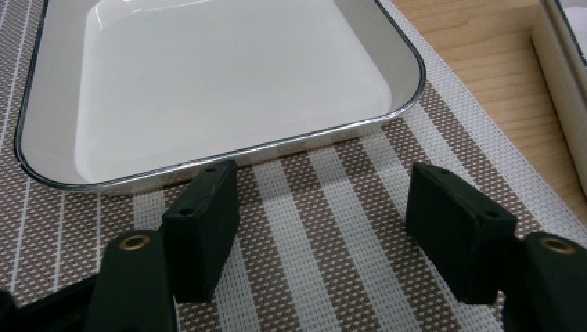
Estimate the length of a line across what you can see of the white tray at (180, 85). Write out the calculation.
Real span ~ 14.5 cm
Edge pixels: (25, 96), (417, 96)
Span in pixels = 417 - 25 = 392 px
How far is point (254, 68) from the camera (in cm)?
14.3
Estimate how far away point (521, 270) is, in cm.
5.7
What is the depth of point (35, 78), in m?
0.116
